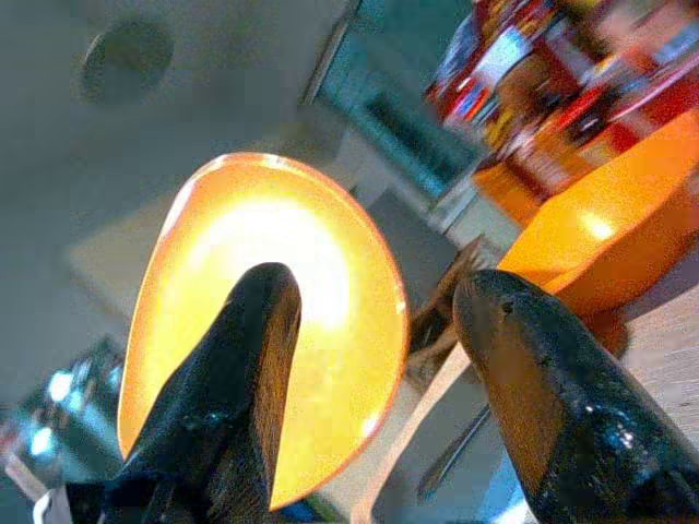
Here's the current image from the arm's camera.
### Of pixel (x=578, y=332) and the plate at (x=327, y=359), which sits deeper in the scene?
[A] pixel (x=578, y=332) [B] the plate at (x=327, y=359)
B

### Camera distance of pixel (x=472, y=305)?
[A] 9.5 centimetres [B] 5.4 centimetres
A

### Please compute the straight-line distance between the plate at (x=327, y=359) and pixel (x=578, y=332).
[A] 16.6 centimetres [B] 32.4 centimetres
A

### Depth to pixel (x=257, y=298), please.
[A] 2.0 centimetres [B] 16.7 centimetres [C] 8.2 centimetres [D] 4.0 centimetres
C

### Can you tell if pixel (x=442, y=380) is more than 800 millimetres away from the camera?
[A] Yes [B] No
B

